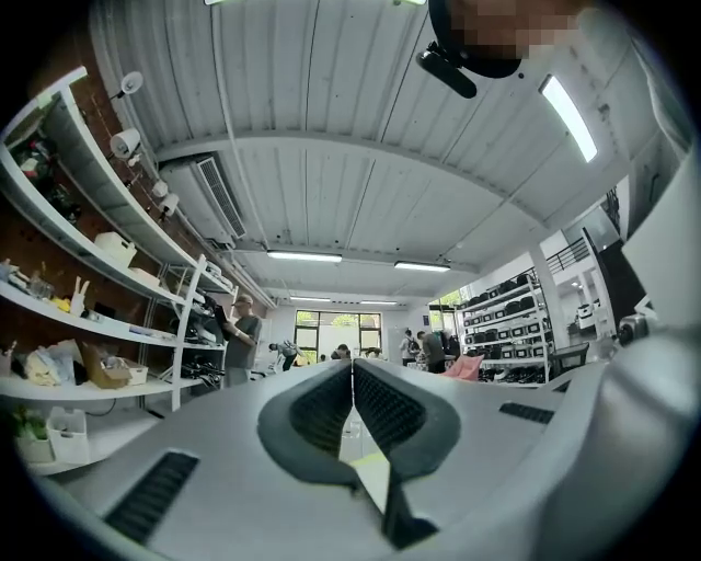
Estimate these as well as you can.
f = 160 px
Of the pair point (x=444, y=253) and point (x=359, y=224), the one farther out is point (x=444, y=253).
The segment joining point (x=359, y=224) and point (x=444, y=253) has a length of 6.2 ft.
Point (x=424, y=258) and point (x=317, y=304) are 11.2 ft apart.
Point (x=231, y=157) and point (x=317, y=304) differ in depth, and the closer of them is point (x=231, y=157).
Point (x=424, y=258) lies at roughly 10.8 ft from the camera.
In camera coordinates, point (x=451, y=220) has a depth of 7.4 ft.
Along the camera's viewing axis, point (x=291, y=228) is 8.0 ft out.
